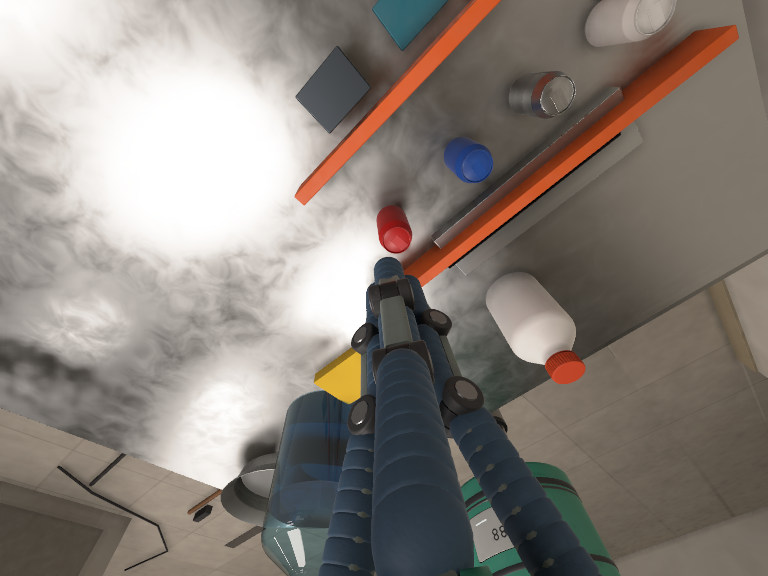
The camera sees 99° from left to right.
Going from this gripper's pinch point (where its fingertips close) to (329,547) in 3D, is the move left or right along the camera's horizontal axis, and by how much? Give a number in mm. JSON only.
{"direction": "left", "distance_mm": 20}

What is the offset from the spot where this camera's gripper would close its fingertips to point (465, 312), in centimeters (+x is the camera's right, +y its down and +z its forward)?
(16.9, 5.0, 51.8)

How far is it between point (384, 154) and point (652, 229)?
1.739 feet

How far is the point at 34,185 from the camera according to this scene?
1.648 feet

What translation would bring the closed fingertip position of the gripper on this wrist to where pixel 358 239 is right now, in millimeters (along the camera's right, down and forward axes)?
(-51, -90, 412)

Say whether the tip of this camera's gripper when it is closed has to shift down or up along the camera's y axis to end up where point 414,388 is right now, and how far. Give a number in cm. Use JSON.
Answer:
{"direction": "down", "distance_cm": 2.2}

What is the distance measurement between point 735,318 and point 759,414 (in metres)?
1.46

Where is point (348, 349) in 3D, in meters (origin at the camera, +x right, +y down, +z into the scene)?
(-0.079, 0.137, 0.724)

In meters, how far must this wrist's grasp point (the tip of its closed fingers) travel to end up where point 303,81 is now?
0.42

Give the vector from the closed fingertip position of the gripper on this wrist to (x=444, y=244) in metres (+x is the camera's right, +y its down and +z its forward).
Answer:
(0.102, -0.079, 0.398)

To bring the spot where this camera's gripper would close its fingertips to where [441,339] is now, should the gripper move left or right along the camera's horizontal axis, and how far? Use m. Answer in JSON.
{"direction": "right", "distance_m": 0.021}

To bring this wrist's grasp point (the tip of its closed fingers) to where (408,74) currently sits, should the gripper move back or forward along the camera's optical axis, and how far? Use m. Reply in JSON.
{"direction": "forward", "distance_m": 0.234}

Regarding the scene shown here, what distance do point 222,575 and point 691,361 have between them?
4.66m

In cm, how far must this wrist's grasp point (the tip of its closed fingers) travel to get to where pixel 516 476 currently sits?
10.3

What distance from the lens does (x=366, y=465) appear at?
10.5cm

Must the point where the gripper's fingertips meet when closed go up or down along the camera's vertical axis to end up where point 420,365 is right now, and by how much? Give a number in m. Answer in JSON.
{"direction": "down", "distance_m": 0.020}

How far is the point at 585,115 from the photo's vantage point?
1.574ft

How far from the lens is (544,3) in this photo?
1.406 feet

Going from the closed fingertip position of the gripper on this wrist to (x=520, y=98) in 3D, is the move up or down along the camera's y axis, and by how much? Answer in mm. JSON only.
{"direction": "up", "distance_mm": 258}

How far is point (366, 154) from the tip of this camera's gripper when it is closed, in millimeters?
399
